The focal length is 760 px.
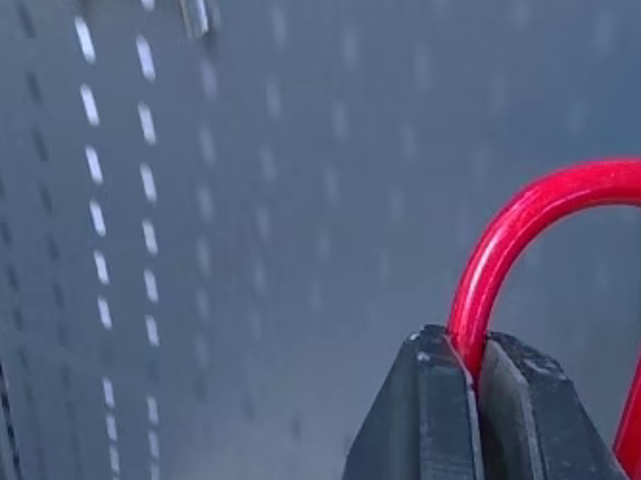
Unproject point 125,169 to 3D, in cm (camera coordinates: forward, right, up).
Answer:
(30.3, -7.3, 2.6)

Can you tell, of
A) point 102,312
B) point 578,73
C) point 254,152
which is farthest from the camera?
point 102,312

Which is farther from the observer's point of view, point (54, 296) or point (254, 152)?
point (54, 296)

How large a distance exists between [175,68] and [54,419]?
8.77 inches

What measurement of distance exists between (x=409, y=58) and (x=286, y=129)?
0.052 m

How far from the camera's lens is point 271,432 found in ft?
1.122

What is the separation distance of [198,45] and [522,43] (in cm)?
10.7

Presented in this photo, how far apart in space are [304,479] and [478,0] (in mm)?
228

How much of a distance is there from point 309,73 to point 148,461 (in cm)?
23.4

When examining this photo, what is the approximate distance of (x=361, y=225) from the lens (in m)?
0.268

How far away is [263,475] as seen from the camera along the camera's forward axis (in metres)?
0.359

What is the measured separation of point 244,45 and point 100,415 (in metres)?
0.219

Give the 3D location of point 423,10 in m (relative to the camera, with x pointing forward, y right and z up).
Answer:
(0.224, 0.030, 0.066)

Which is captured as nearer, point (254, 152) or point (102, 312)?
point (254, 152)

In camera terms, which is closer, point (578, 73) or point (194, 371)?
point (578, 73)

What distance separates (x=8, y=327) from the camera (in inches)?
15.12

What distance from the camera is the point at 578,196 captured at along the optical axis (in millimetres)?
119

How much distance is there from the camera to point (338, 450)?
0.330 m

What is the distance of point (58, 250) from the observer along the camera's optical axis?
341mm

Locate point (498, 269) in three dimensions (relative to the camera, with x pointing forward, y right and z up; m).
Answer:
(0.121, 0.029, -0.005)

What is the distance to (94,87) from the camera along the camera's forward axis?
0.289 metres

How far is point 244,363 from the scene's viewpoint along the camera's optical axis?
32.8cm

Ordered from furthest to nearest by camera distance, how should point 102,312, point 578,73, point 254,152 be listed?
point 102,312 → point 254,152 → point 578,73
